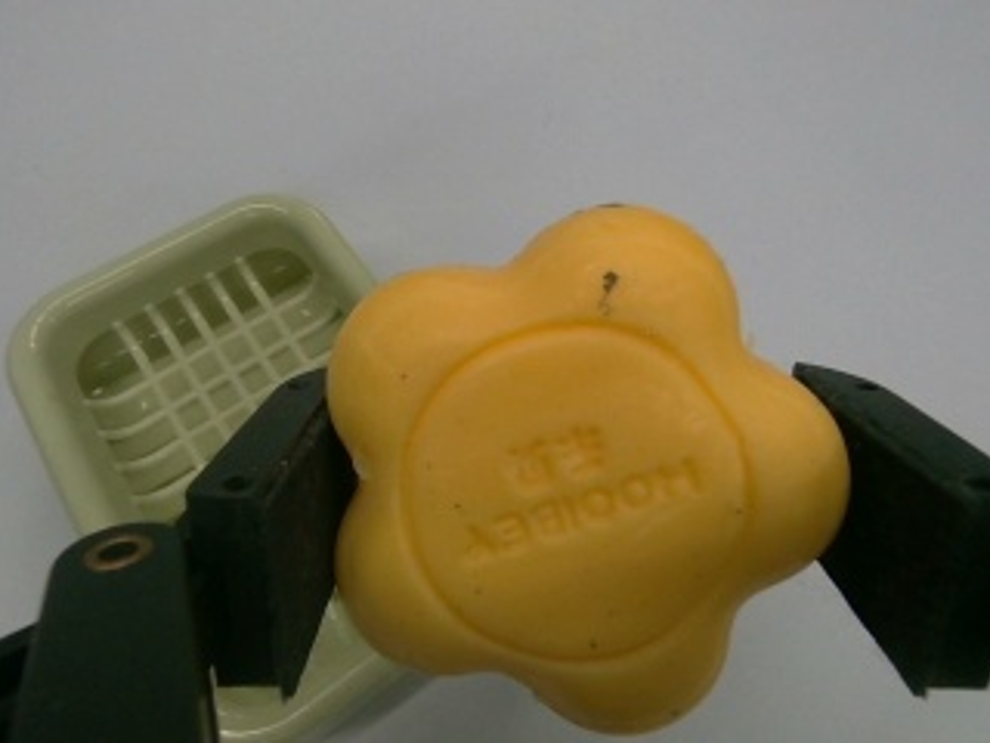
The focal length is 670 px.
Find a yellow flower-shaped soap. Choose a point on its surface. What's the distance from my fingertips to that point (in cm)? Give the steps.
Where the fingertips would meet: pixel (558, 416), depth ≈ 11.4 cm
Yellow flower-shaped soap: pixel (604, 465), depth ≈ 6.8 cm
Ahead = object depth - fingertip depth = 6.8 - 11.4 = -4.6 cm
Right of the fingertips ≈ 0.1 cm
Down from the fingertips ≈ 0.2 cm
Total distance = √(ahead² + right² + down²) = √((-4.6)² + 0.1² + 0.2²) = 4.6 cm
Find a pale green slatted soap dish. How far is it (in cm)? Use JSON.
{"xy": [156, 348], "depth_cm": 17.8}
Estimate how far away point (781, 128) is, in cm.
24.1
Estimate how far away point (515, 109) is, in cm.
23.8
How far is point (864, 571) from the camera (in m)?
0.08
